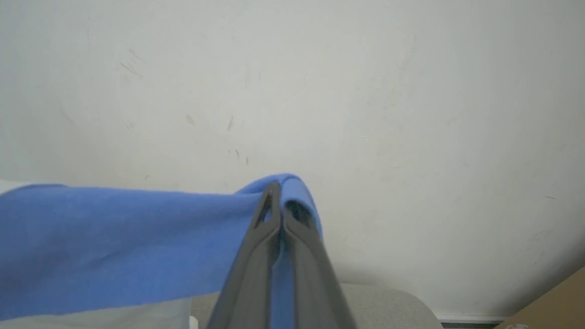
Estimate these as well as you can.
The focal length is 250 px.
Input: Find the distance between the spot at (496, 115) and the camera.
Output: About 40.9 cm.
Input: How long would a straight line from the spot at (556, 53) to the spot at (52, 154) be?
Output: About 82.7 cm.
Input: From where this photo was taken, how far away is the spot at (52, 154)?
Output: About 40.8 cm.
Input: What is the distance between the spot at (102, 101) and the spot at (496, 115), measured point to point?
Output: About 62.8 cm.
